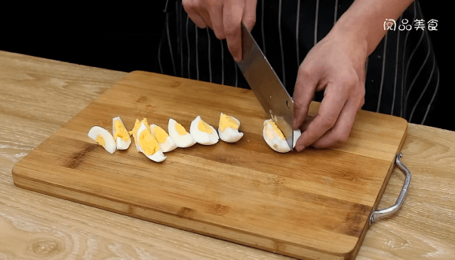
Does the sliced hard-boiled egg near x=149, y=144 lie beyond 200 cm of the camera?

no

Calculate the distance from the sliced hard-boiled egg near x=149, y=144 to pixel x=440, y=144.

approximately 37.8 cm

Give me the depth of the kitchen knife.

approximately 106.8 cm

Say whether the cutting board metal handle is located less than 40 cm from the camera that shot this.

no

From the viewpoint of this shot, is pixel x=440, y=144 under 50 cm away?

no

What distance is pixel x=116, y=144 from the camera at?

approximately 104.0 cm

